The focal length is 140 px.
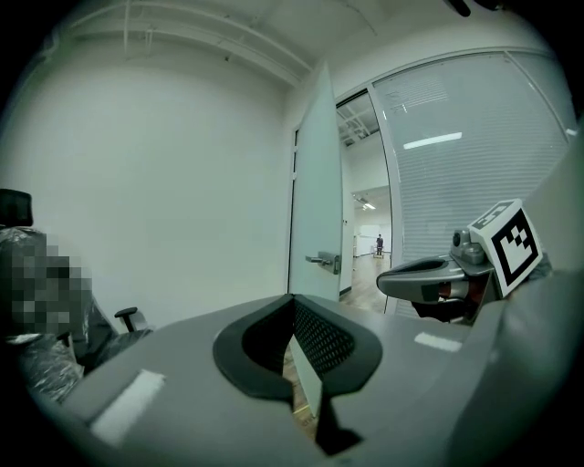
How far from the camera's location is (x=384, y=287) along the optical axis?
14.8 centimetres

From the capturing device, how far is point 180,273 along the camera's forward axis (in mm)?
819

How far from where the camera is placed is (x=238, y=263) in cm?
108.3

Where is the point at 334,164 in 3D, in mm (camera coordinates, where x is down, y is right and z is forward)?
(-279, 171, 522)

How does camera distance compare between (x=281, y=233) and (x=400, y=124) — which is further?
(x=281, y=233)

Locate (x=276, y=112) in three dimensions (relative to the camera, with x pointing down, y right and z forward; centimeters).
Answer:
(-147.9, -19.7, 138.0)

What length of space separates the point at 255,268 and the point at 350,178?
2.632 metres

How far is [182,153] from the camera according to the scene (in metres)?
0.812

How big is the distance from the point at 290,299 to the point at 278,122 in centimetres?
187.9

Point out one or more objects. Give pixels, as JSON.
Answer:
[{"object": "door", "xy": [316, 195]}, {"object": "corridor", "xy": [369, 256]}]

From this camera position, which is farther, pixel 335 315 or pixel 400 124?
pixel 400 124

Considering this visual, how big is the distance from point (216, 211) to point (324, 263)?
901mm

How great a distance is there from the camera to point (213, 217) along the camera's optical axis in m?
0.972

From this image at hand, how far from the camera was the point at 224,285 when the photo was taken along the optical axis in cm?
100.9

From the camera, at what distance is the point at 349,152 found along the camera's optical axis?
2.691m

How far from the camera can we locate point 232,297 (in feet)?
3.409

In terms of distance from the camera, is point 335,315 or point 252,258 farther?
point 252,258

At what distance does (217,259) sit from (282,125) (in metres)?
1.625
